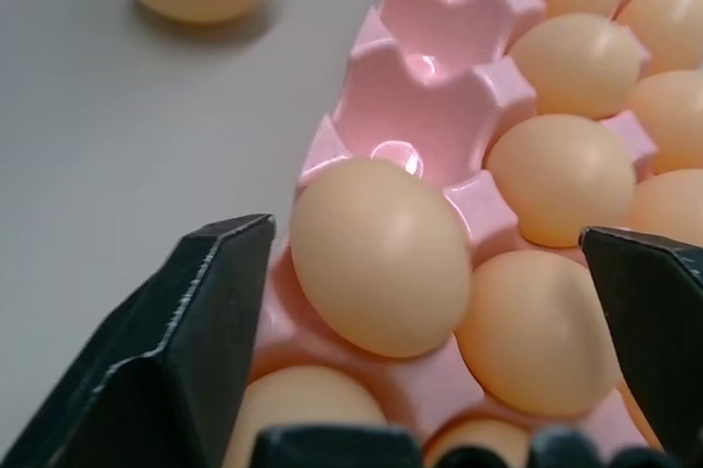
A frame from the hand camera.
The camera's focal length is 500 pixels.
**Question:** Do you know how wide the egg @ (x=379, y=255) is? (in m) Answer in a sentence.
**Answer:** For the egg @ (x=379, y=255), the width is 0.04m.

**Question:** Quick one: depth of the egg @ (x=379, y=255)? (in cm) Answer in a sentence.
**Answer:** The range from the camera to the egg @ (x=379, y=255) is 10cm.

